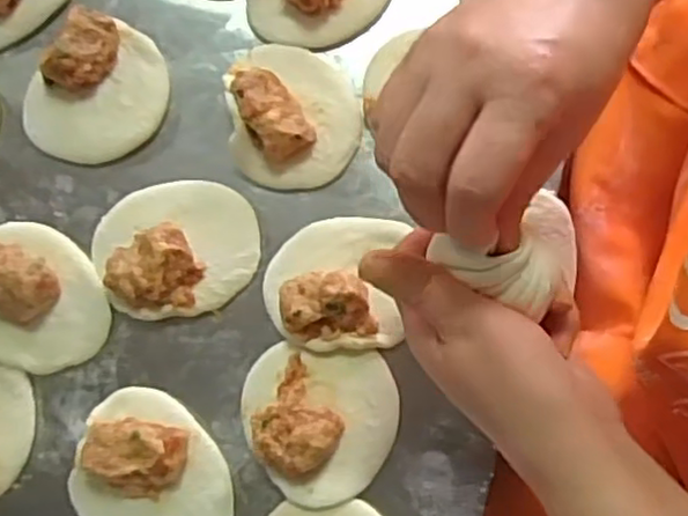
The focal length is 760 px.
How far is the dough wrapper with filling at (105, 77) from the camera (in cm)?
46.0
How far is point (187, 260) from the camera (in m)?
0.429
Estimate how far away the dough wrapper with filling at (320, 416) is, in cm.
42.2
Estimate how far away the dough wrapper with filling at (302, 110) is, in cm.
45.6
